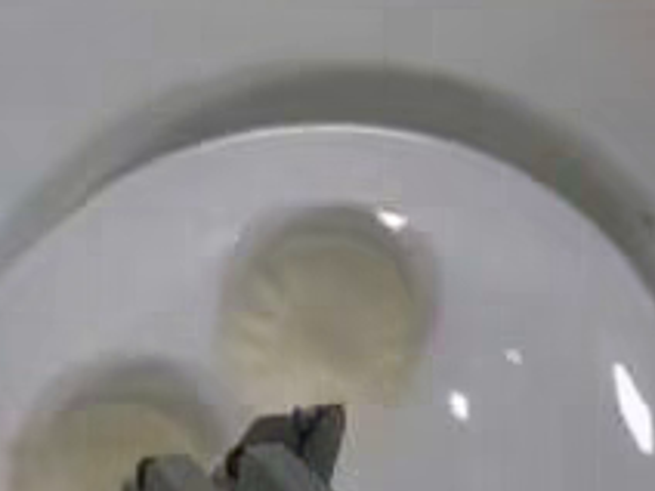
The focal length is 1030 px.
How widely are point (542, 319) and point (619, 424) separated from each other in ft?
0.186

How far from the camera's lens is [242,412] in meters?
0.427

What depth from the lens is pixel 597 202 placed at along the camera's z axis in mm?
424

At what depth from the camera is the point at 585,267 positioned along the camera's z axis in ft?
1.330

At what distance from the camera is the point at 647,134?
421 millimetres

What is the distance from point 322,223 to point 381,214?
0.077ft

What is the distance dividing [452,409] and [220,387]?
0.310 ft

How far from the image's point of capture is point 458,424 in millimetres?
429

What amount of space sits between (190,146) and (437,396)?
143 mm

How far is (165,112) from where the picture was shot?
0.420 metres

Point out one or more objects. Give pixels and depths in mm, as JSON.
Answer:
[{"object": "plate", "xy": [560, 279], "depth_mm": 410}]

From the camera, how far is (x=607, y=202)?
1.392 feet

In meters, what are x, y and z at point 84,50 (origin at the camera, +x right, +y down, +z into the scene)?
(-0.093, -0.077, 0.418)

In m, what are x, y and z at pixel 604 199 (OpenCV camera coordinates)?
(0.118, -0.019, 0.424)

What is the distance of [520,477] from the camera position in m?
0.431
